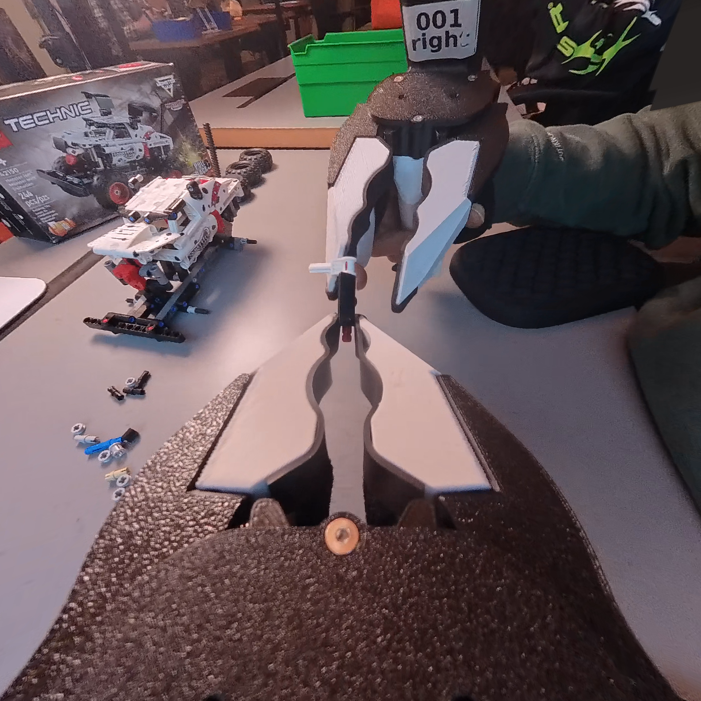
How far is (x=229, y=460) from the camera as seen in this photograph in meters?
0.069

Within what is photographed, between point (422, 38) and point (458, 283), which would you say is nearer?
point (422, 38)

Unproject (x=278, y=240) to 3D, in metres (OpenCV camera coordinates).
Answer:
(-0.091, -0.139, 0.371)

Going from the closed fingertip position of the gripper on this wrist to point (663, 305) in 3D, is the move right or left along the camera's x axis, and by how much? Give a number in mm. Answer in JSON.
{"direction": "right", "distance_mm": 259}

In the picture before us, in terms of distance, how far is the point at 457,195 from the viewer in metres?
0.144

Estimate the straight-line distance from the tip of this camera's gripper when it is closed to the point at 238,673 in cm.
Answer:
12.8

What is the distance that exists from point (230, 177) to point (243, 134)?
8.25 inches

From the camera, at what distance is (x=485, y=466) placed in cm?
6.9

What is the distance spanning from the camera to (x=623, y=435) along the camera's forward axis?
0.635 feet

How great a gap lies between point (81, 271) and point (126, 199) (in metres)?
0.151

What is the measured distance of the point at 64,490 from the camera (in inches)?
7.54

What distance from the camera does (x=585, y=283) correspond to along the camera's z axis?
10.19 inches

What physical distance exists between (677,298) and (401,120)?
265mm

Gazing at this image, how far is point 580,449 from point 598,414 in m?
0.033

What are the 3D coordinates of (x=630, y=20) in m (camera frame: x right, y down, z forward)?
(0.556, -0.653, 0.583)

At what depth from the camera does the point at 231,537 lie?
2.04 inches

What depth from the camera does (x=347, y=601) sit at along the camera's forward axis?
4.5cm

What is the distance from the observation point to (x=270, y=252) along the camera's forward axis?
0.356 meters

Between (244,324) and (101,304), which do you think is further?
(101,304)

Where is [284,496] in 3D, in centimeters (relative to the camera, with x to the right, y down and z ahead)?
(-1.5, 3.3, 6.6)

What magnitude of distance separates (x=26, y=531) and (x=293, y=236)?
0.347m

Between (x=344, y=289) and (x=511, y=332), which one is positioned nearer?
(x=344, y=289)

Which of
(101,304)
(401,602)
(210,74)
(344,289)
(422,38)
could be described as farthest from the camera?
(210,74)

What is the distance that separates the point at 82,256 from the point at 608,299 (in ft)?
1.906

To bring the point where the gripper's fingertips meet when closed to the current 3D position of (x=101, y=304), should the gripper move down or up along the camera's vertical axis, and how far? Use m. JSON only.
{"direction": "up", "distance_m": 0.034}

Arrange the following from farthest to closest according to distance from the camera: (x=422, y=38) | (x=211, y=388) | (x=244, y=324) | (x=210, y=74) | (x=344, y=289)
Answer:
1. (x=210, y=74)
2. (x=244, y=324)
3. (x=211, y=388)
4. (x=422, y=38)
5. (x=344, y=289)

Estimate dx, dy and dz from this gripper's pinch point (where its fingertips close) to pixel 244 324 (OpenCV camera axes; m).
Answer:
(-0.101, -0.010, 0.127)
